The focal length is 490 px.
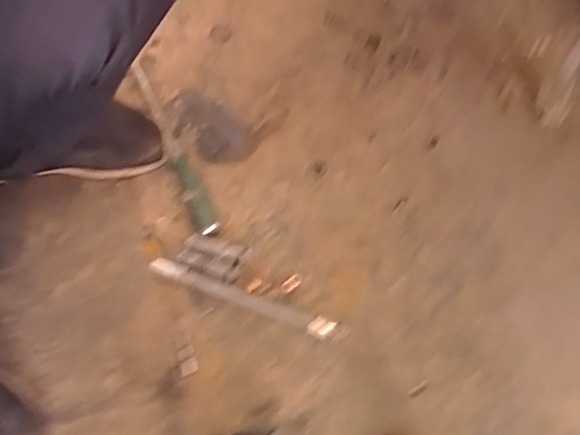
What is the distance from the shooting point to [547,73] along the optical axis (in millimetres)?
639

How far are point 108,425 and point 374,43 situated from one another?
1.931ft

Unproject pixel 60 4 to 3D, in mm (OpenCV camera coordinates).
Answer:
(-130, -121, 277)

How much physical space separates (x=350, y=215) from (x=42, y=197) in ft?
1.283

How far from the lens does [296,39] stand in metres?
0.686

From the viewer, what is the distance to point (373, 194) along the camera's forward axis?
0.626 m

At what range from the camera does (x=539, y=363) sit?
54.4 centimetres

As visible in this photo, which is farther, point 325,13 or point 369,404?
point 325,13

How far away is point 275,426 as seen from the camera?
0.553 metres

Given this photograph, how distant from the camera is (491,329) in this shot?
1.850 feet

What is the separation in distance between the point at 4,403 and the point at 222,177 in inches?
13.91

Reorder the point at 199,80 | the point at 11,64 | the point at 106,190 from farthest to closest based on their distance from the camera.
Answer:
the point at 199,80 → the point at 106,190 → the point at 11,64

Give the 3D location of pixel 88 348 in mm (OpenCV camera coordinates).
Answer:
(-235, 153, 571)

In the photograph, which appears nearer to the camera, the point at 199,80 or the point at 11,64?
the point at 11,64

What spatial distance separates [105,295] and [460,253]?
43.1 cm

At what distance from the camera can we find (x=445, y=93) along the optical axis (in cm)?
64.9

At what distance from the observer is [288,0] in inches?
27.26

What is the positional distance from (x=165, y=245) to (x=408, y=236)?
0.306 m

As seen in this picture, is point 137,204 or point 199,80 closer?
point 137,204

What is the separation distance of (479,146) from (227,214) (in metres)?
0.333

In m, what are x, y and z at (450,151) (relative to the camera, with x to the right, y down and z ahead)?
(0.206, -0.085, 0.628)

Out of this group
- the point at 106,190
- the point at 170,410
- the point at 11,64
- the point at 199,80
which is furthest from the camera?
the point at 199,80

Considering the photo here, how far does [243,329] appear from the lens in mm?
594
